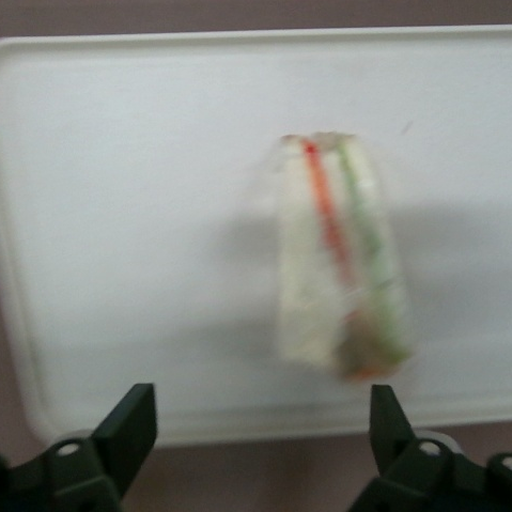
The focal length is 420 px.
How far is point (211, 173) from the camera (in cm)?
26.1
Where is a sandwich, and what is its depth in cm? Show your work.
Position in the image: (342, 262)
Edge pixels: (332, 134), (345, 378)
Size in pixels = √((345 - 332)² + (378 - 134)²) = 244 px
Actual size ≈ 16.7 cm
Depth = focal length · actual size / size in pixels = 420 · 16.7 / 244 = 28.7 cm
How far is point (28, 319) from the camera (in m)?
0.277
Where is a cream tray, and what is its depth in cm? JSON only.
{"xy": [112, 212], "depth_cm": 26.3}
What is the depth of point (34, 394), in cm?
29.1
